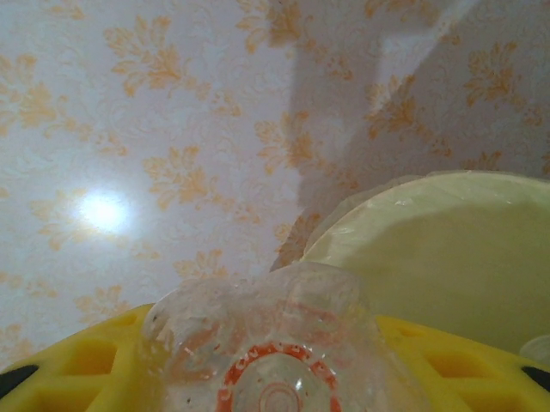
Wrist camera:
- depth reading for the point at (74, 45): 8.8 inches
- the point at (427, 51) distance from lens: 10.7 inches
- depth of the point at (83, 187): 10.3 inches
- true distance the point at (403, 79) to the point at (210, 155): 6.7 inches
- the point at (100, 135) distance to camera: 9.8 inches
